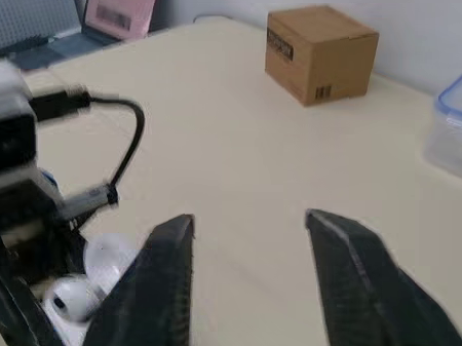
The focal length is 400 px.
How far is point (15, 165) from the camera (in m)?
0.181
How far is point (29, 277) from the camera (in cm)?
18.9
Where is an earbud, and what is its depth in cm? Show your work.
Position in the image: (72, 296)
Edge pixels: (58, 314), (89, 283)
Span in pixels = √((89 − 58)² + (314 − 283)²) = 44 px
True span ≈ 1.6 cm
Depth = focal length × true span / span in pixels = 400 × 1.6 / 44 = 14.5 cm
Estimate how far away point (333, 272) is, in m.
0.081
